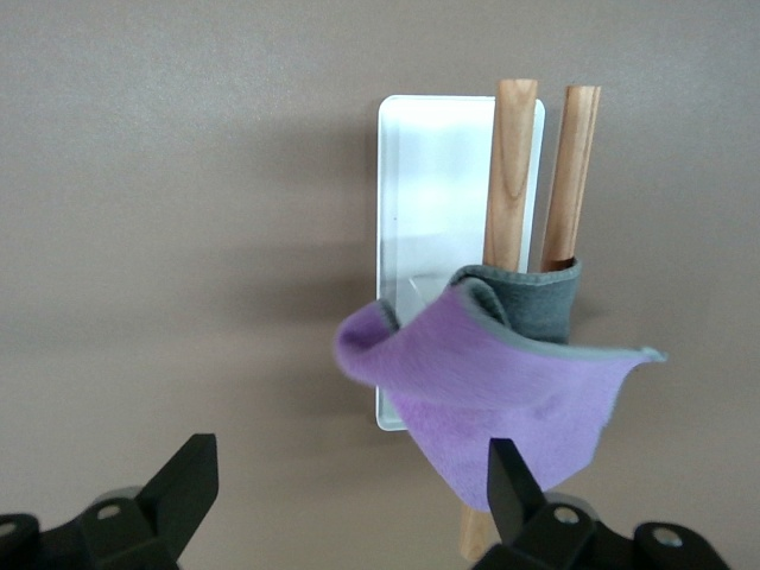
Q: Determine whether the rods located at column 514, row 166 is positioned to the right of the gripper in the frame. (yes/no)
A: Yes.
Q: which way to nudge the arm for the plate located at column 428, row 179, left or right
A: Pretty sure it's right.
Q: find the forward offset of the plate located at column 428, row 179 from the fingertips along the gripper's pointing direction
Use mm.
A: The plate located at column 428, row 179: 147mm.
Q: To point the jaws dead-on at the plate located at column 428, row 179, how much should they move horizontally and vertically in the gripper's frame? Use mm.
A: You'd move 39mm to the right and 122mm up.
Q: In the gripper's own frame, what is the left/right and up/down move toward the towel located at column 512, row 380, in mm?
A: It's 61mm to the right and 25mm up.
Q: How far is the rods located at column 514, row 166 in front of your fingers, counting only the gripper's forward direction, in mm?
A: Close to 22mm.
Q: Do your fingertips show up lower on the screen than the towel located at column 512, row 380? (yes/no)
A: Yes.
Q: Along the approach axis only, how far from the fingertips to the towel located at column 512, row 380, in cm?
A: Still 1.9cm.
